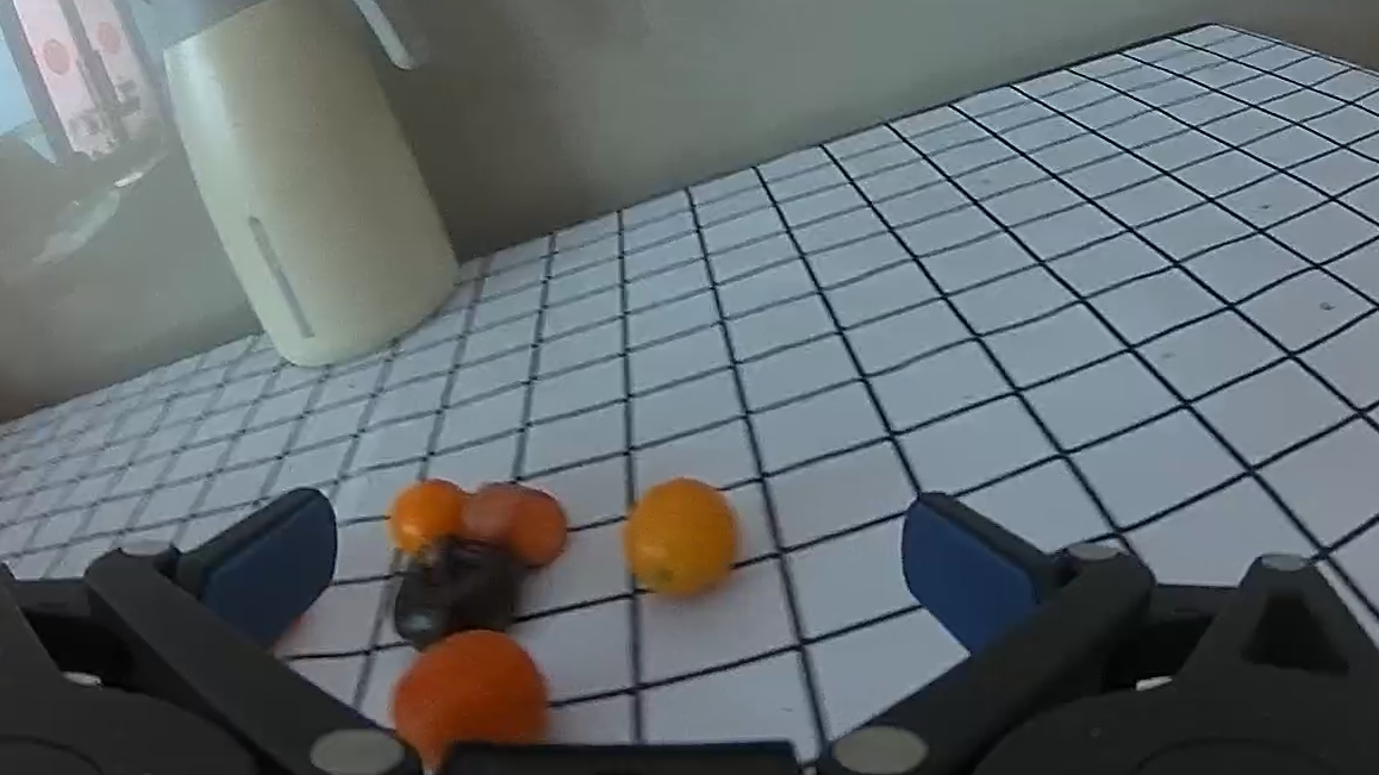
**Taking the top-left corner as the origin, which would have the maximum y pixel coordinate, the cream thermos jug or the small round orange fruit seen at 679,531?**
the small round orange fruit

**Keeping the small round orange fruit seen at 679,531 visible while masking the cream thermos jug, from which side of the image should a card slide in: right or left?**
left

**From the viewpoint of someone standing in front of the camera but facing toward the lens, on which side, left or right, does the cream thermos jug sit relative to the small round orange fruit seen at 679,531?**
right

**Placing ten identical items end to end, which would make the longer row: ten of the small round orange fruit seen at 679,531 or the cream thermos jug?**
the cream thermos jug

**Would the small round orange fruit seen at 679,531 lead if the cream thermos jug and the small round orange fruit seen at 679,531 got reeled in toward the camera together?**
yes

**At the same distance, could all of the cream thermos jug be captured in a frame sized to just contain the small round orange fruit seen at 679,531?**
no

